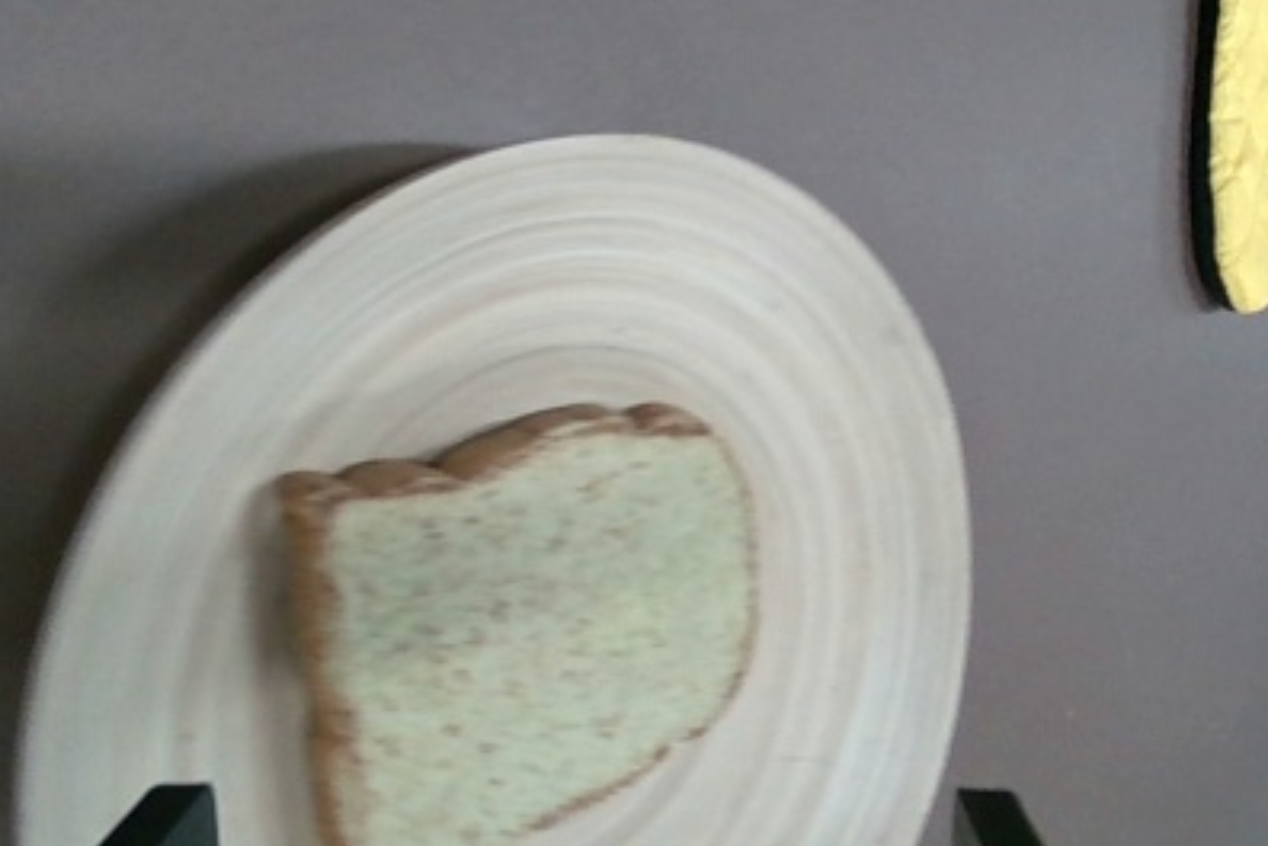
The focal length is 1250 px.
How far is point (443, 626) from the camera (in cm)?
31.2
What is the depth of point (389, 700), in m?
0.30
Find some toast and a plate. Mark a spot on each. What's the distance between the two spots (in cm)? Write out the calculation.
Toast: at (529, 648), depth: about 33.3 cm
Plate: at (850, 543), depth: about 42.4 cm
Difference in the image plane: about 10.1 cm
Depth difference = 42.4 - 33.3 = 9.1 cm
Total distance = sqrt(difference in the image plane^2 + depth difference^2) = sqrt(10.1^2 + 9.1^2) = 13.6 cm
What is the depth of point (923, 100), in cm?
46.3
